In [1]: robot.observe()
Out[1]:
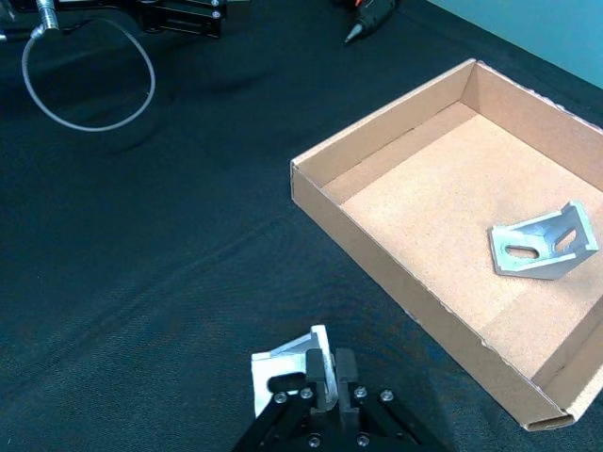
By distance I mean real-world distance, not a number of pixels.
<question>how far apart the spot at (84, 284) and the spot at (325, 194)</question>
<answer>16cm</answer>
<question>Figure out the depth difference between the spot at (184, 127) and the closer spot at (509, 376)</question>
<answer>14cm</answer>
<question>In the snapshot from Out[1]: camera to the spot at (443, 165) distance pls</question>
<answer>30cm</answer>
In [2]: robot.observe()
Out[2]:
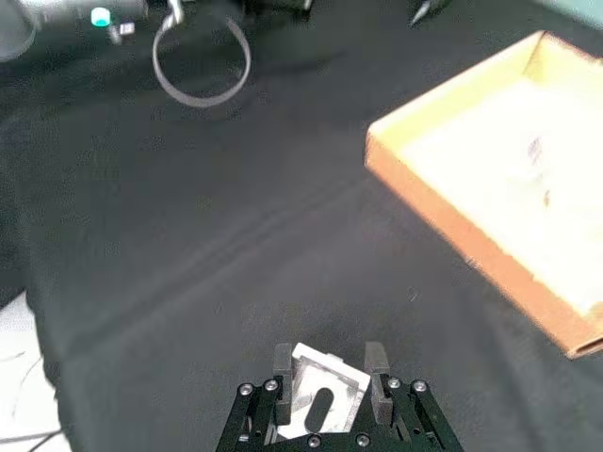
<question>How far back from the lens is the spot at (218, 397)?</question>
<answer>23cm</answer>
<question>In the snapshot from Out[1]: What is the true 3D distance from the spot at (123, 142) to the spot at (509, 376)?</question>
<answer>31cm</answer>
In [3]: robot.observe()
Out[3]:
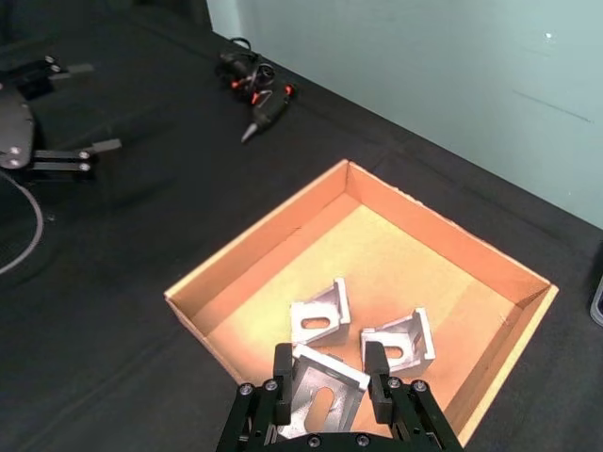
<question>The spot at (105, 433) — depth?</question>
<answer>24cm</answer>
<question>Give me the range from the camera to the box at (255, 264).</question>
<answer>32cm</answer>
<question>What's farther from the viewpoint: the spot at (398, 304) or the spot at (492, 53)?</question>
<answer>the spot at (492, 53)</answer>
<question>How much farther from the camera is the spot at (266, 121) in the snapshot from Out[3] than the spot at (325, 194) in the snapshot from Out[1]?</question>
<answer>20cm</answer>
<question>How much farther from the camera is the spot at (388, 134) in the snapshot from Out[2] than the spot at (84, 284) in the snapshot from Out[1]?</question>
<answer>6cm</answer>
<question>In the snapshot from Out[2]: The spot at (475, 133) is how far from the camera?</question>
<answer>33cm</answer>
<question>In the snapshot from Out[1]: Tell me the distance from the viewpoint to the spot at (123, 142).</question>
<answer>30cm</answer>
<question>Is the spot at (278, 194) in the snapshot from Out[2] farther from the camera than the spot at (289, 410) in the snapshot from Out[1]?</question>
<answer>yes</answer>
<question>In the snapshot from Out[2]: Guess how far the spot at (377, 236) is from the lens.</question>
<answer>28cm</answer>
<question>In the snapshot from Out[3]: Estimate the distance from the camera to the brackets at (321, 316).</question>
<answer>28cm</answer>
